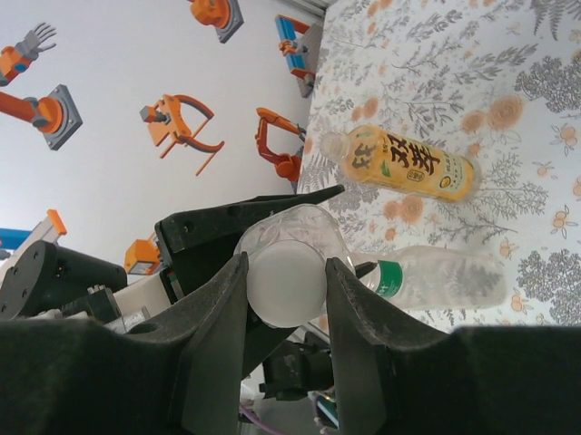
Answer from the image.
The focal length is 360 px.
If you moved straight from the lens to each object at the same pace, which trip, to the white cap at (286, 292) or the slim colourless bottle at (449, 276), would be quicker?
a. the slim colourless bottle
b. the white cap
b
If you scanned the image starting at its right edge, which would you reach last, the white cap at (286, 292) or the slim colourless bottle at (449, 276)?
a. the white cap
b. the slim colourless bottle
a
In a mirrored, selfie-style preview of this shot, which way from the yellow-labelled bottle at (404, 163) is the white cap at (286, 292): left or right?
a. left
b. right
b
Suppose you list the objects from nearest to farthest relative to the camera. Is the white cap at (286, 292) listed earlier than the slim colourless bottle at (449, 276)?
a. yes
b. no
a
